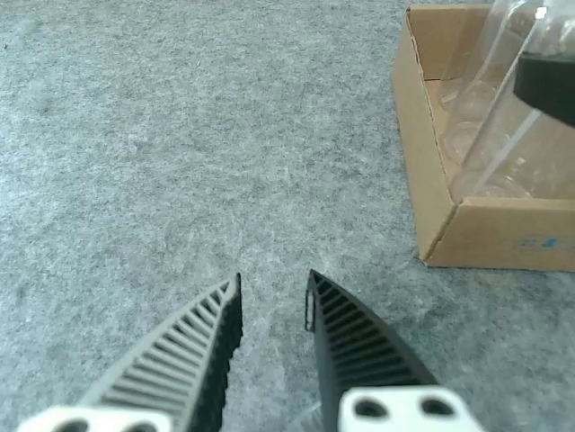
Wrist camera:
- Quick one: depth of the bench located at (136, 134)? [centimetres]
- ~25.6 cm
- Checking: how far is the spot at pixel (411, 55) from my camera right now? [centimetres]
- ~23.8 cm
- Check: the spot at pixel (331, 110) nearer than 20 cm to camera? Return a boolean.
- False
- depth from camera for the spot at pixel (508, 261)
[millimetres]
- ~193 mm
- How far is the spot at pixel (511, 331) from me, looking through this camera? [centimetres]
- ~18.4 cm
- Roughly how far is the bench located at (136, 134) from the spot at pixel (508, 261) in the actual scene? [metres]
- ~0.222 m
